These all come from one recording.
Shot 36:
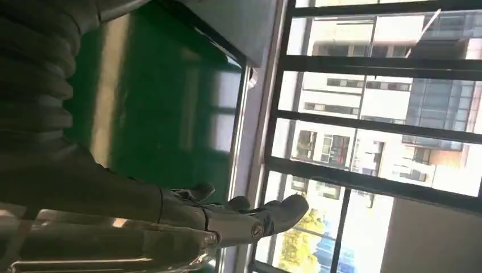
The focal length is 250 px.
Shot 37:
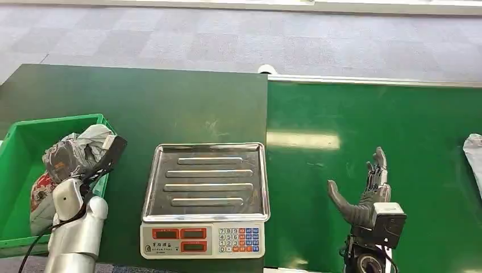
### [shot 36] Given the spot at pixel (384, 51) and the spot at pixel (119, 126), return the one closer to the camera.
spot at pixel (119, 126)

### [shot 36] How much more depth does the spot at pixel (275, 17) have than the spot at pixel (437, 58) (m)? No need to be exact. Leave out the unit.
0.5

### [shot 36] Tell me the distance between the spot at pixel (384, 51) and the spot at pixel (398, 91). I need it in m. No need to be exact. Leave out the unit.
0.4

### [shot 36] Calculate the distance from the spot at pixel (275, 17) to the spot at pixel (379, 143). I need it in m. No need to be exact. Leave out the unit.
1.5

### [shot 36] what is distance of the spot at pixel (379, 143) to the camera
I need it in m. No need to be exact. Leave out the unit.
2.1

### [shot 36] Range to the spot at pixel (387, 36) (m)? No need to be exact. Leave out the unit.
2.2

